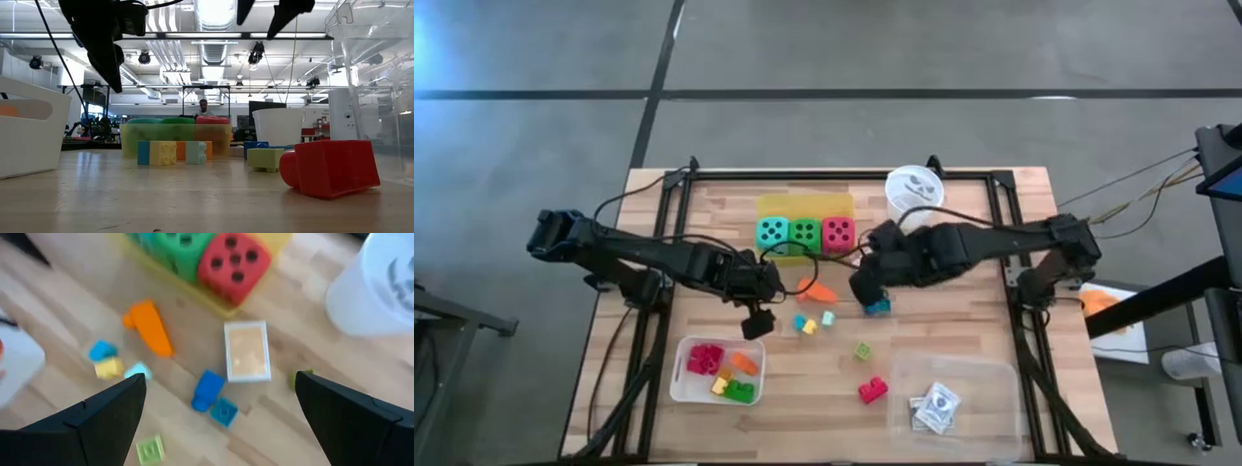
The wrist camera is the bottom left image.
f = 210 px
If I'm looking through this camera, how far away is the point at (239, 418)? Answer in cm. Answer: Looks like 32.5 cm.
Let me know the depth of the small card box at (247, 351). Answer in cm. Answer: Somewhere near 32.3 cm.
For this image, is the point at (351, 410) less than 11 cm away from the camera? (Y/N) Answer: Y
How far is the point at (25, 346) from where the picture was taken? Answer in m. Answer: I'd say 0.329 m.
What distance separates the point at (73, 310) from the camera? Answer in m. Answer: Approximately 0.366 m.
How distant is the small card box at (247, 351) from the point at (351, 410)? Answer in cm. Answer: The distance is about 25.0 cm.
